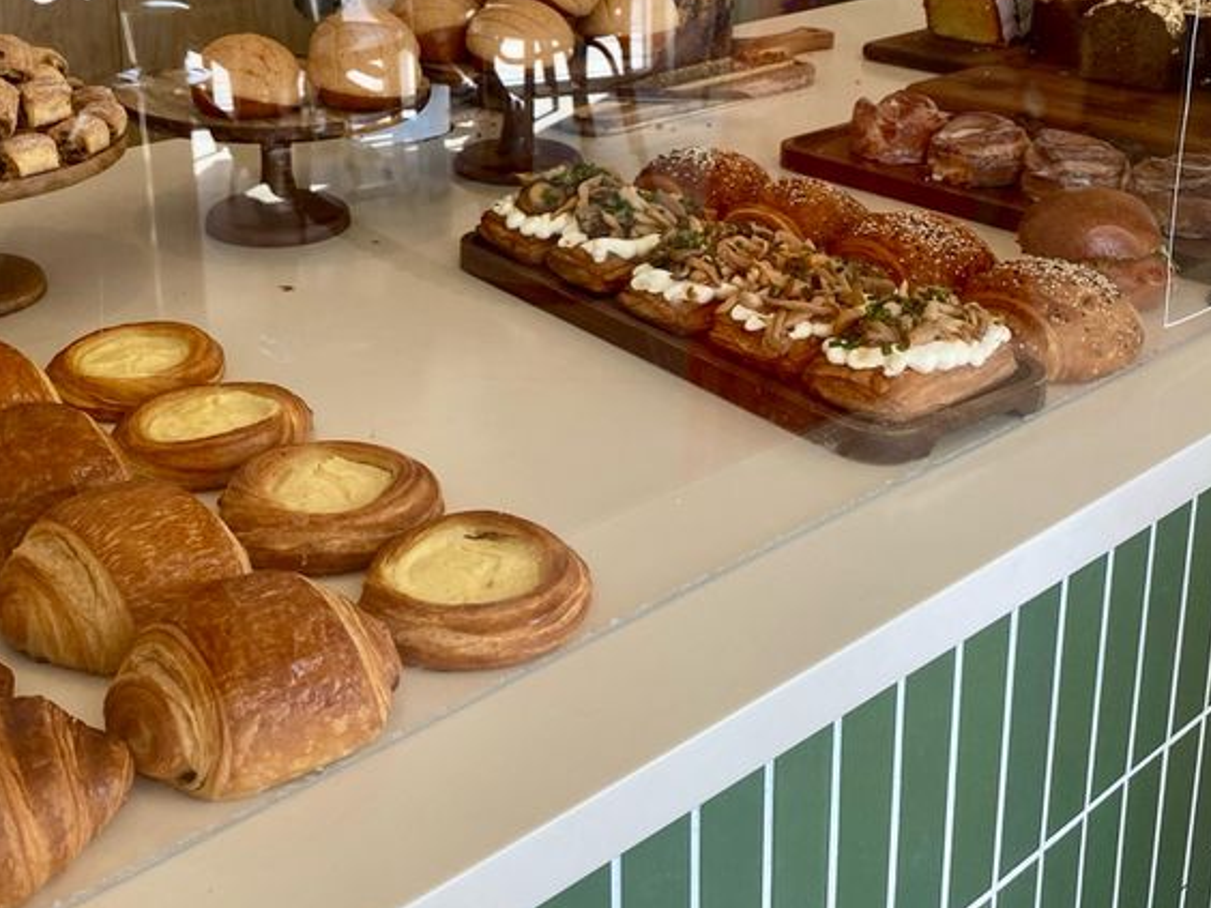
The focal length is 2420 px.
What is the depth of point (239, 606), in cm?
100.4
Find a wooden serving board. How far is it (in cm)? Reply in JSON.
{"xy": [743, 376], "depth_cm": 129.2}
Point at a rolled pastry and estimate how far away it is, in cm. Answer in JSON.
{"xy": [252, 685], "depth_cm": 98.0}
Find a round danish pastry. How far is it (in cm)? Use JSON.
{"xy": [477, 591], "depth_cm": 108.8}
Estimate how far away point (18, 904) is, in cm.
92.6
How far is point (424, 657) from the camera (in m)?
1.06
